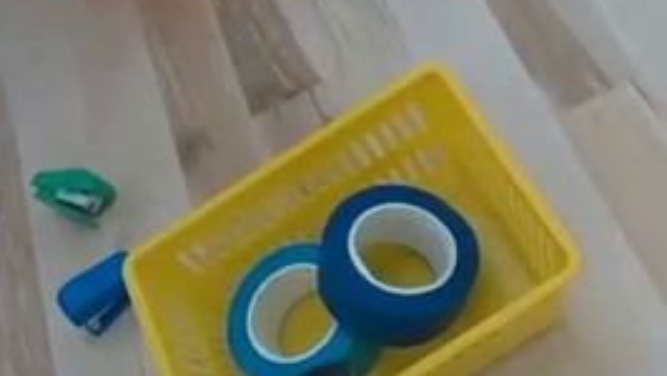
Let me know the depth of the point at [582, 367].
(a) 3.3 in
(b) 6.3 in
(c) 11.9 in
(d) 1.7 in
c
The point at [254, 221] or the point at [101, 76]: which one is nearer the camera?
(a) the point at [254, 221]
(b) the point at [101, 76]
a
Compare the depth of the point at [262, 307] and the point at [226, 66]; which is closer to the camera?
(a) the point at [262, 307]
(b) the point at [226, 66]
a
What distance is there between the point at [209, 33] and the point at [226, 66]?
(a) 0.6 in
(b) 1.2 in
b
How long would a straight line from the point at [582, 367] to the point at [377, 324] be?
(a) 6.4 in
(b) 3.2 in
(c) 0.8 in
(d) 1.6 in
b
